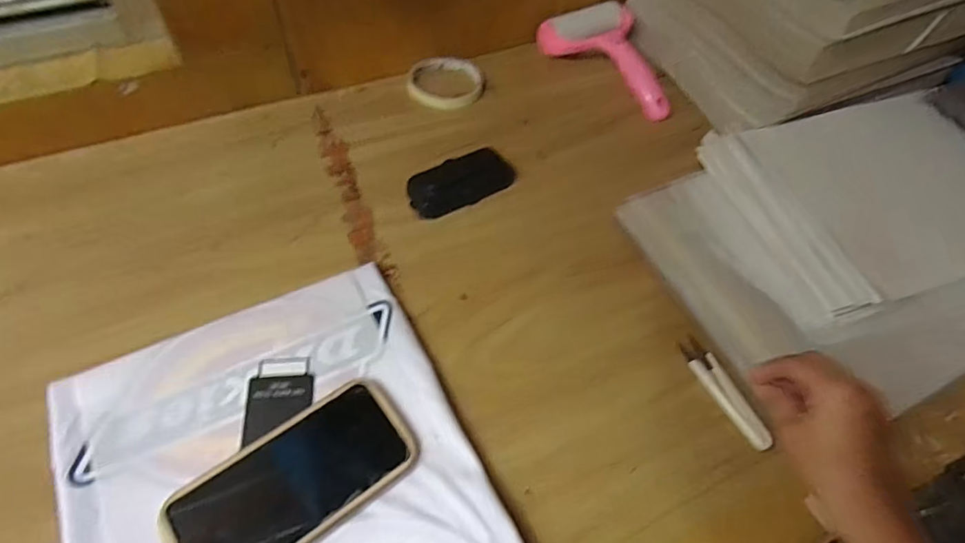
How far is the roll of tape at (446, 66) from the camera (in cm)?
63.0
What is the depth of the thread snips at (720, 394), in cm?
43.4
